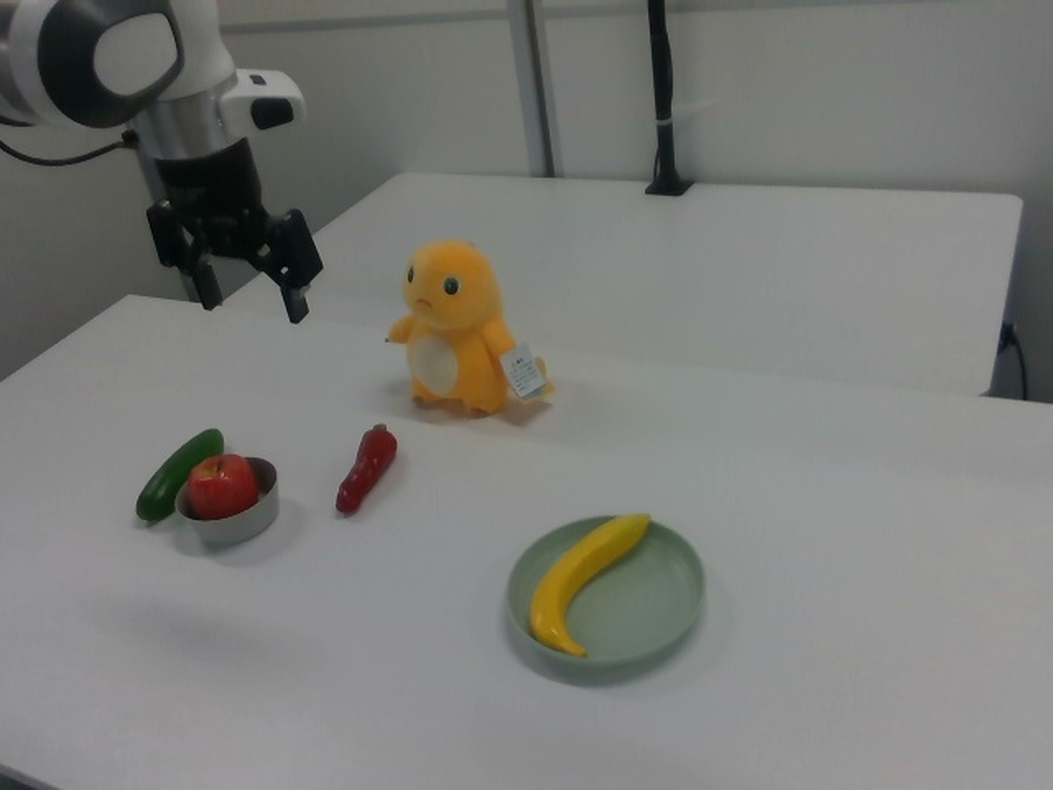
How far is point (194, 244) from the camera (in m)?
0.857
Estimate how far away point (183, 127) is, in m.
0.751
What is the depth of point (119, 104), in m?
0.665
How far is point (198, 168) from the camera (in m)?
0.782
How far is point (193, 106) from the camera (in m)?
0.745
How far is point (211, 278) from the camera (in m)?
0.910
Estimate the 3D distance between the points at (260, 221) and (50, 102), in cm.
20.8
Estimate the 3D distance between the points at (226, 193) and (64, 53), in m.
0.184
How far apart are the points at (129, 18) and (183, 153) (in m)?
0.128
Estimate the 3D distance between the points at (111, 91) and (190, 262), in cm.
24.2
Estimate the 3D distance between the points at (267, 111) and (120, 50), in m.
0.142
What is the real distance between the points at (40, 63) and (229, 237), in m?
0.226
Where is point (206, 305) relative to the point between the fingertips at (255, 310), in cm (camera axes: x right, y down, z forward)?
-4.6, -0.5, 0.3
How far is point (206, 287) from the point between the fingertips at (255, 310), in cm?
4.9
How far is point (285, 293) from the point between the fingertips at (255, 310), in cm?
5.9
